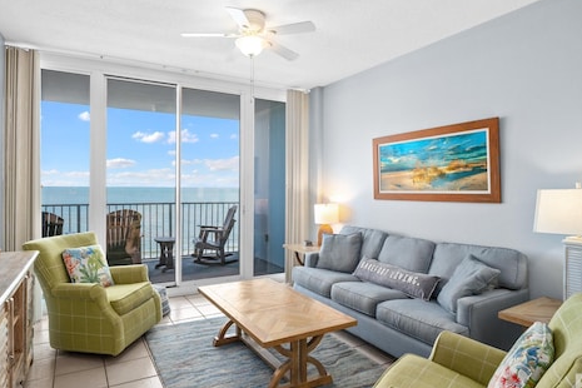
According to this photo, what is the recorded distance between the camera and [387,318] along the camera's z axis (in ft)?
9.88

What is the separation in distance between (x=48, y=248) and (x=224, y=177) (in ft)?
7.85

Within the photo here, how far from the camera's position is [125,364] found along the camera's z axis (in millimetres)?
2886

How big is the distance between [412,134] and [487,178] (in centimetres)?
92

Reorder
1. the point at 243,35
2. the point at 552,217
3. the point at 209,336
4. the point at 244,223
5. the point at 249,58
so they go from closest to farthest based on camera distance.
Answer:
1. the point at 552,217
2. the point at 243,35
3. the point at 209,336
4. the point at 249,58
5. the point at 244,223

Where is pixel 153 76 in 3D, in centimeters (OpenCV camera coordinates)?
(-167, -142, 438)

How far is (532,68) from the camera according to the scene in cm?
294

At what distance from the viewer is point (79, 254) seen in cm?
319

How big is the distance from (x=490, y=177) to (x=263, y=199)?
9.85 feet

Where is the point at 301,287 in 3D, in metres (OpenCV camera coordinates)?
(0.10, 1.03, 4.19)

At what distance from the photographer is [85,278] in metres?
3.15

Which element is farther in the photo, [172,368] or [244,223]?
[244,223]

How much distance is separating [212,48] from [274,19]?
964 millimetres

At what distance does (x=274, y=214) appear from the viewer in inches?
214

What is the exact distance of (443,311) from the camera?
2.88 meters

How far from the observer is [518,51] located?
9.91 ft

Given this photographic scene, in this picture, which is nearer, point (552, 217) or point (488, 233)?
point (552, 217)

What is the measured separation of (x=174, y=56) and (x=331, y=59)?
173 cm

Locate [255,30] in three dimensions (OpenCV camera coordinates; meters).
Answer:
(-0.28, -1.31, 2.90)

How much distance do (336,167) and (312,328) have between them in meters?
2.99

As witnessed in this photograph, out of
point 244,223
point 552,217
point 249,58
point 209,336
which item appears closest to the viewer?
point 552,217

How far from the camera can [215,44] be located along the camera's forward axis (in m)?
3.62

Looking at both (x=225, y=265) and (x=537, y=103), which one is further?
(x=225, y=265)
